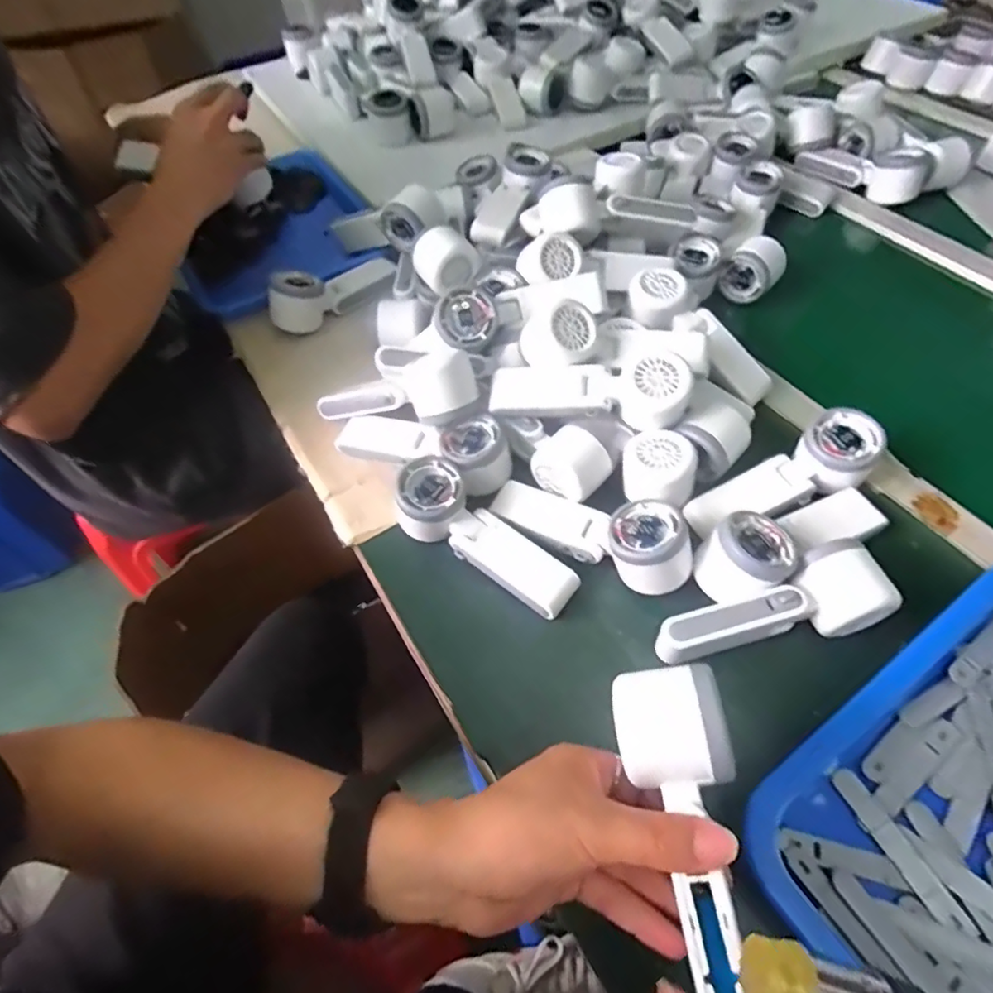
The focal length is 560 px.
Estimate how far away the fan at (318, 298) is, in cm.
65.3
